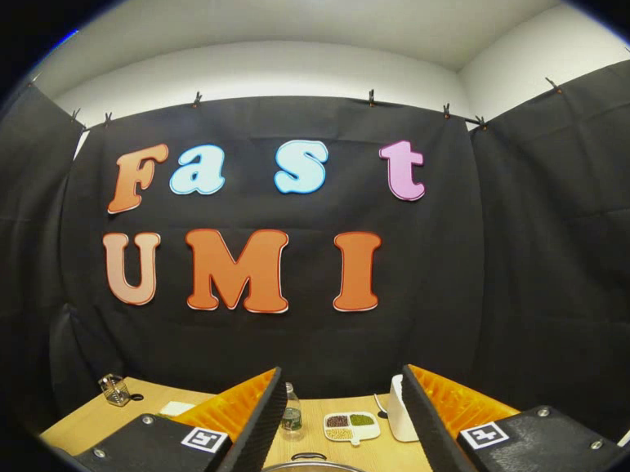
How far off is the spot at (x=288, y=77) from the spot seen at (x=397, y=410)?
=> 231.3cm.
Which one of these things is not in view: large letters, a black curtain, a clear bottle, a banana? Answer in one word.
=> Banana
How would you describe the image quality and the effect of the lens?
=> The image is fairly clear and evenly lit, with strong fisheye curving and dark corners.
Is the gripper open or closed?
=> It is open
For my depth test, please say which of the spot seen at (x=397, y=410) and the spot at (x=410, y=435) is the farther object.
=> The spot seen at (x=397, y=410).
